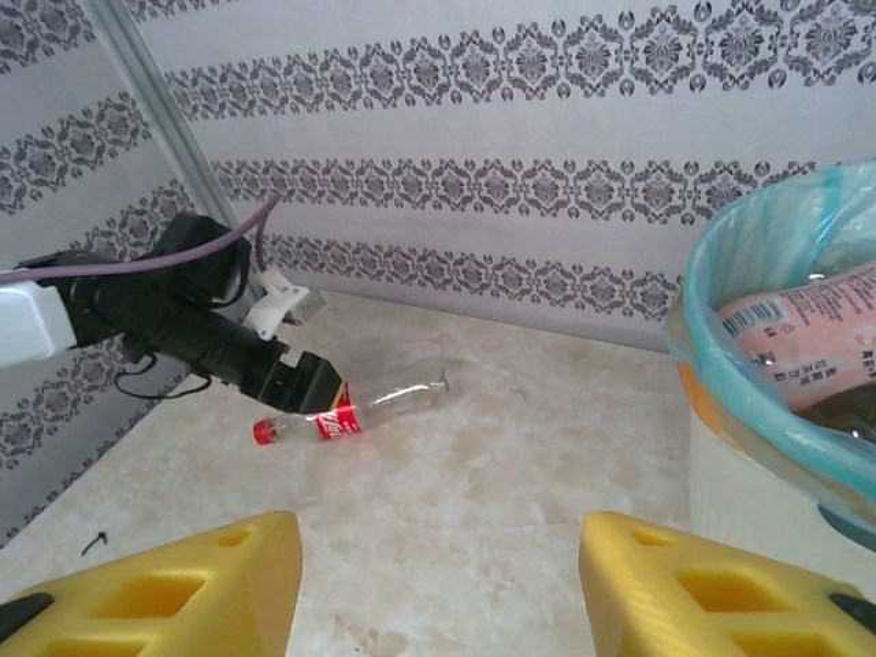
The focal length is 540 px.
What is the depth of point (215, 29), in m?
0.671
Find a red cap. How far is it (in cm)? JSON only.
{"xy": [263, 430], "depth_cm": 64.6}
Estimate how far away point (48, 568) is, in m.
0.619
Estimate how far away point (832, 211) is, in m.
0.347
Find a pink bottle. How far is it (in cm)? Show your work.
Position in the image: (808, 336)
Endpoints: (796, 287), (827, 397)
Size in the image = √((827 - 796)² + (397 - 287)²) = 114 px
Physical size ≈ 6.2 cm
Depth = focal length · physical size / size in the image = 540 · 6.2 / 114 = 29.4 cm
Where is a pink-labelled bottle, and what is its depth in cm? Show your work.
Position in the image: (366, 404)
Endpoints: (255, 437), (446, 378)
Size in the image = √((446 - 255)² + (437 - 378)²) = 200 px
Physical size ≈ 24.0 cm
Depth = focal length · physical size / size in the image = 540 · 24.0 / 200 = 64.8 cm
